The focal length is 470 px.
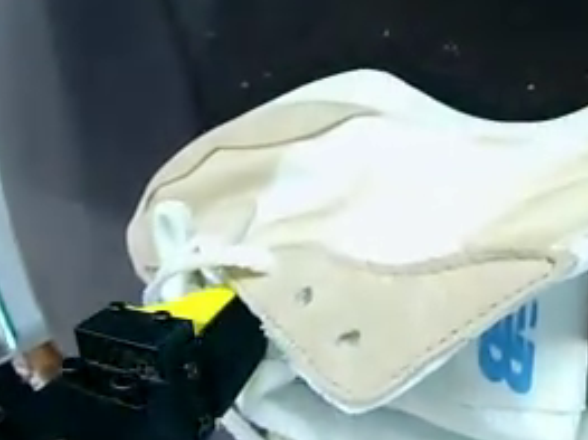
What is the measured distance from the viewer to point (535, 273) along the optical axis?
0.07 metres

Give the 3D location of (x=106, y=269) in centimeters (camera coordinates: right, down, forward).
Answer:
(-17.6, 5.3, 41.7)

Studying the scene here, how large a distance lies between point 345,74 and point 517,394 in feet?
0.41

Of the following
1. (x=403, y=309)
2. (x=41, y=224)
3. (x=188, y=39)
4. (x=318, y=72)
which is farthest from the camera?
(x=41, y=224)

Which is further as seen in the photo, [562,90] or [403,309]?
[562,90]

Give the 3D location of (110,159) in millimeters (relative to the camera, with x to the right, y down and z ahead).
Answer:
(-141, -37, 341)

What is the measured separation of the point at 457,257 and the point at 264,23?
163 millimetres

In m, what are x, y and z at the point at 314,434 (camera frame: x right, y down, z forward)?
(0.002, 0.054, 0.111)

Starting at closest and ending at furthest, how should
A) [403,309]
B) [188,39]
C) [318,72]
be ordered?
[403,309] < [318,72] < [188,39]

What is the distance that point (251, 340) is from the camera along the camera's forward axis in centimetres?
10.7

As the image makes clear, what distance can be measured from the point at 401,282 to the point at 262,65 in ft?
0.51

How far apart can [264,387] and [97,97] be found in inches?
11.41

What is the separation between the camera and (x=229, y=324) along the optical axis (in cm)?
10.0

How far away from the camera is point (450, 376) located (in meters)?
0.10

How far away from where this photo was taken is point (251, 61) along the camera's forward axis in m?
0.21

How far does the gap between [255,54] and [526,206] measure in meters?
0.16

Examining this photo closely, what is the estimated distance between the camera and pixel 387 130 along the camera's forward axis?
12.6 cm

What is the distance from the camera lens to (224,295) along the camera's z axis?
4.02 inches

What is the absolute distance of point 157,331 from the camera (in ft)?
0.28

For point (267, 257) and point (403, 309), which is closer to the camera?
point (403, 309)

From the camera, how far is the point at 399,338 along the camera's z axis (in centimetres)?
7.4

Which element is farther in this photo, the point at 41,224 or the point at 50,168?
the point at 41,224

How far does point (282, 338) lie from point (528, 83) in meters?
0.12
